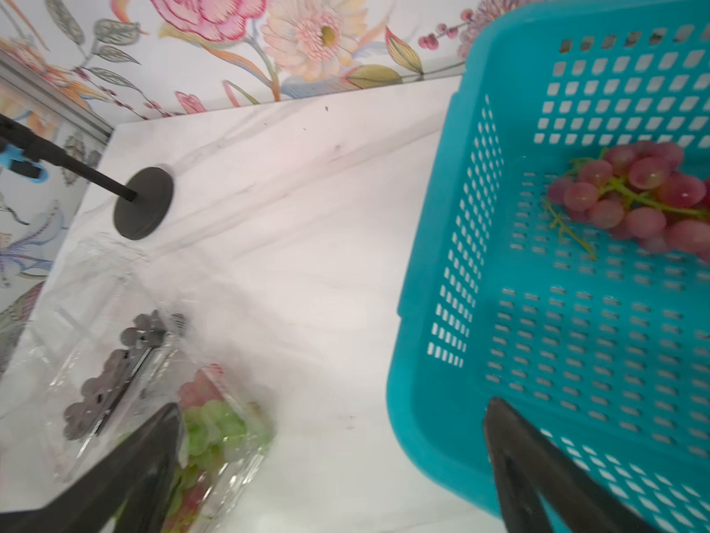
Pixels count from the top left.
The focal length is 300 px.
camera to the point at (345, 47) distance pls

32.1 cm

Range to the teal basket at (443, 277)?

18.0 cm

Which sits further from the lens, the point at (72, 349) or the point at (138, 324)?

the point at (72, 349)

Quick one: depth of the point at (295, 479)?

25.5 cm

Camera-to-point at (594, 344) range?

22.2 cm

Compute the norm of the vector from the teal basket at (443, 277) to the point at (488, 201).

9.6 cm

